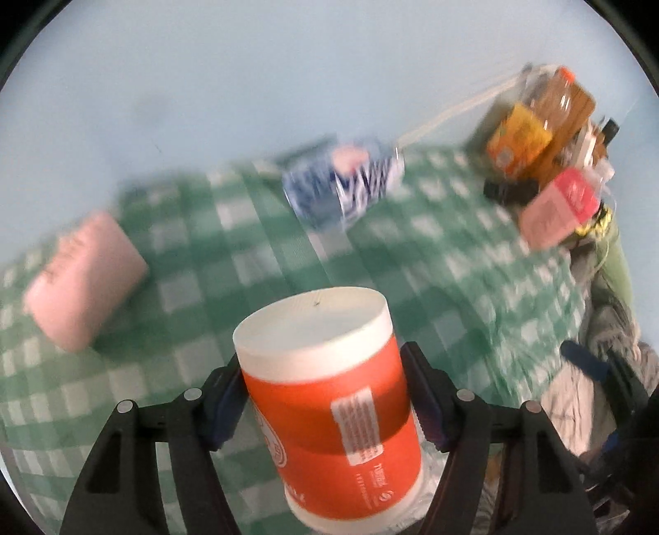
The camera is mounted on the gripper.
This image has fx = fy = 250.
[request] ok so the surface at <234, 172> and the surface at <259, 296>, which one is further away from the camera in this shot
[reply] the surface at <234, 172>
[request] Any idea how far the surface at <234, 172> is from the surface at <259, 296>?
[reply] 0.146 metres
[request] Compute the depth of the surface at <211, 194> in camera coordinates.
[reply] 0.227 metres
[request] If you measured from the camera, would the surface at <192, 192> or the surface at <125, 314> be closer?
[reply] the surface at <125, 314>
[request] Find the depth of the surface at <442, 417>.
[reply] 0.066 metres
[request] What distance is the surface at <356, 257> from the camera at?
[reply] 0.230 metres
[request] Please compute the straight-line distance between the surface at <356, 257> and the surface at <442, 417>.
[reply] 0.176 metres
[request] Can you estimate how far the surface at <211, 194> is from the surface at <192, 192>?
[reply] 0.023 metres
